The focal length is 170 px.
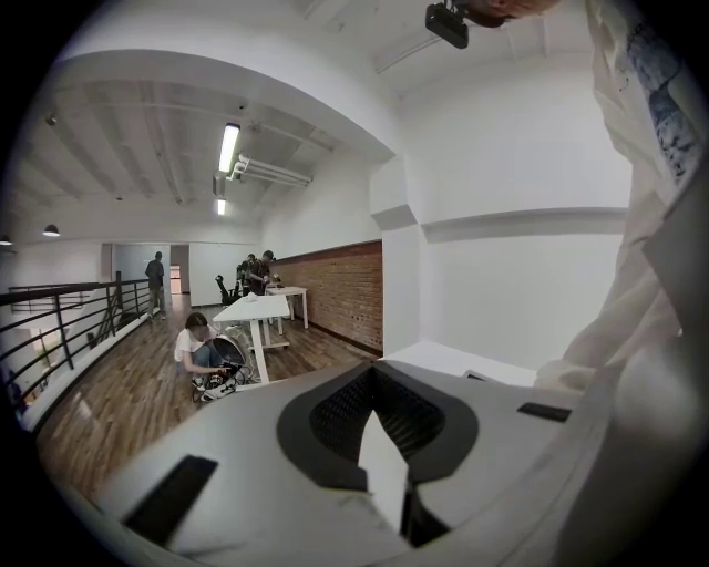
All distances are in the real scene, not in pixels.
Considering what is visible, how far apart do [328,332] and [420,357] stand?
2.151 meters

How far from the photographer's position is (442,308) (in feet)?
4.510

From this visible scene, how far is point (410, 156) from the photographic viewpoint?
128.7 centimetres

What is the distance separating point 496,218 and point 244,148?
11.540 feet

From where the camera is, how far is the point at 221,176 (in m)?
2.022

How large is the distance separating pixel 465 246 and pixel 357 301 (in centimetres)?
135.9

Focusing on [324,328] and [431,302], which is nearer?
[431,302]

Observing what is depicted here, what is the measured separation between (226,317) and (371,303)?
1.424 metres

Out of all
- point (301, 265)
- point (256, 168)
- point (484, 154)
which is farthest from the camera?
point (301, 265)

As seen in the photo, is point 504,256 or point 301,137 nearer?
point 504,256

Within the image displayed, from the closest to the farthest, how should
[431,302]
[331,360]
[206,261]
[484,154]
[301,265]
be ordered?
[484,154], [431,302], [331,360], [301,265], [206,261]

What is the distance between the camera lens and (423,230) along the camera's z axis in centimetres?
137.4

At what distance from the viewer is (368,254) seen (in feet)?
6.378

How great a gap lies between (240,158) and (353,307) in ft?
8.673

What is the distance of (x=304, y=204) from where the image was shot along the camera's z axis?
282.2cm

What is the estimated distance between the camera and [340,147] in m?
2.064

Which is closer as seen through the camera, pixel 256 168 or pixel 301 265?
pixel 256 168

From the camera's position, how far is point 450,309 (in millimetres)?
1327

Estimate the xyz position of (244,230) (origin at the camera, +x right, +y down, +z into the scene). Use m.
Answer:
(-3.706, -1.580, 4.519)

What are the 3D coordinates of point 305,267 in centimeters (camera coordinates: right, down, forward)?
(-105.3, -25.1, 300.2)

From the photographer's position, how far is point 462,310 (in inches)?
49.36

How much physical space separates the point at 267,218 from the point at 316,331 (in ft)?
12.694

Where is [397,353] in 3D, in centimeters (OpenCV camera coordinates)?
(13.4, 27.8, 59.9)
